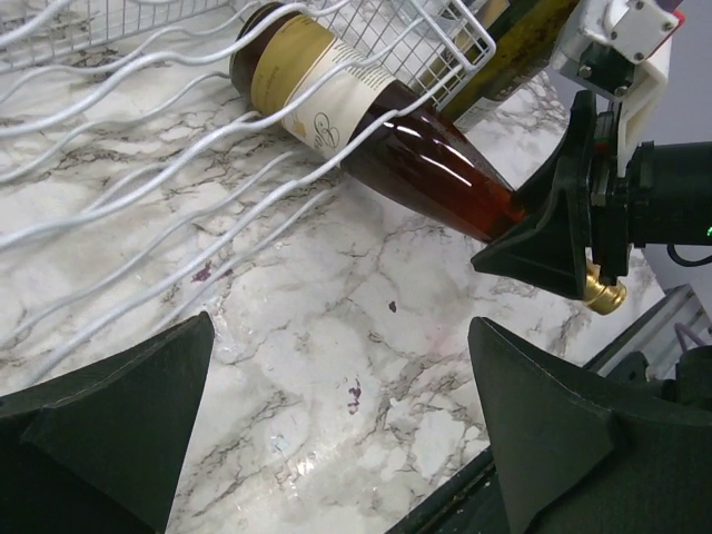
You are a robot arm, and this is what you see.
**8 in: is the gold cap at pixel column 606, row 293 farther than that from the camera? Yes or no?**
Yes.

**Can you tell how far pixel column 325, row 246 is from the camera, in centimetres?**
About 34.8 cm.

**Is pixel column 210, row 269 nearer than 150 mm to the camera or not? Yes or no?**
No.

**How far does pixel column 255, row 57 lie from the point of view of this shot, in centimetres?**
About 29.5 cm.

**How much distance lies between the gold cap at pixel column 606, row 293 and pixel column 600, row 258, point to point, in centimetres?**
About 4.1 cm.

